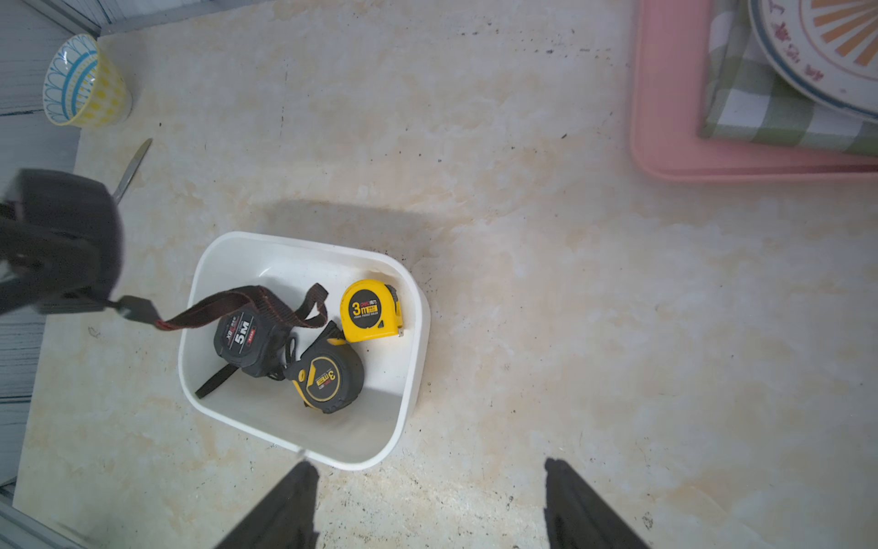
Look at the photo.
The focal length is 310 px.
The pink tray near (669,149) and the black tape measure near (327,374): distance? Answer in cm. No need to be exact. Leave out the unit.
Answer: 34
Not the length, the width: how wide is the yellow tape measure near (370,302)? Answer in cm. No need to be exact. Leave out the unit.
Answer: 6
